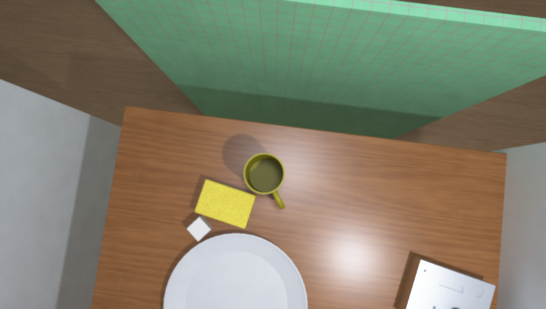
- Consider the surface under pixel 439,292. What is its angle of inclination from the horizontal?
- 0 deg
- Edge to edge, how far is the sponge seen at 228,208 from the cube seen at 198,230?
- 5mm
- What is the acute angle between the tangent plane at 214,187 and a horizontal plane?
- 0 deg
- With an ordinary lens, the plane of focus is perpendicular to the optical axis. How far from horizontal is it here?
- 5 deg
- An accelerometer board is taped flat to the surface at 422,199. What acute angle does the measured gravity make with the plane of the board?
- 90 deg
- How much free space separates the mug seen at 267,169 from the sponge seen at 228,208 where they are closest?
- 8mm
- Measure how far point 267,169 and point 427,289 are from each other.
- 377mm
